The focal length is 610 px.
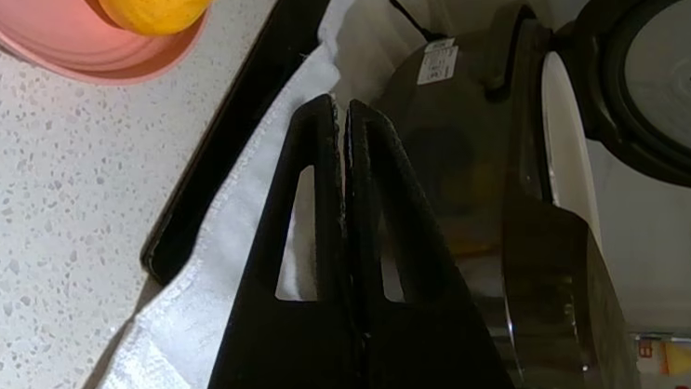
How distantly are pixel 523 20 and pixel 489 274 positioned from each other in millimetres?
252

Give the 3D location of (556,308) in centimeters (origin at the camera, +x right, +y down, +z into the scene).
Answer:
(12.6, 6.8, 38.9)

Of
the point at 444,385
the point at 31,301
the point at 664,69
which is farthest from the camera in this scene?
the point at 664,69

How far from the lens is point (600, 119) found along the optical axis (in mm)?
659

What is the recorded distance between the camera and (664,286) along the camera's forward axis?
1.069 metres

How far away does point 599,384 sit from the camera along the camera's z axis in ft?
1.292

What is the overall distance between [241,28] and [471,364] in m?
0.409

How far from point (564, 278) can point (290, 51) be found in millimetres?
271

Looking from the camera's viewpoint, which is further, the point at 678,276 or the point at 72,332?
the point at 678,276

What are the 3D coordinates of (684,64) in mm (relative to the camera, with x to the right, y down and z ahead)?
(298, -117, 564)

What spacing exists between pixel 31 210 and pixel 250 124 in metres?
0.188

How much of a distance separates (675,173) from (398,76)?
1.007 feet

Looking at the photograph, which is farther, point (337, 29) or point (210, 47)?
point (337, 29)

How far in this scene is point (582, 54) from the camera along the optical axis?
1.985ft

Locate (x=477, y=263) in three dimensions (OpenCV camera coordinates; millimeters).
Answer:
(83, 43, 403)

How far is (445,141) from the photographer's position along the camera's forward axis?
47.2cm

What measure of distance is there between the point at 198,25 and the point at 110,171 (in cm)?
10.6

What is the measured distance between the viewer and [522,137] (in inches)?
17.35

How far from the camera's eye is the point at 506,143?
0.440 m

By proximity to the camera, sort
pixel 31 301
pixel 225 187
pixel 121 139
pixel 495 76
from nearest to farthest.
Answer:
pixel 31 301
pixel 121 139
pixel 225 187
pixel 495 76

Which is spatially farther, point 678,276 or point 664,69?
point 678,276

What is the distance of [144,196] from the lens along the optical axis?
34.6 centimetres

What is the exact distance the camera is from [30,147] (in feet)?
0.917
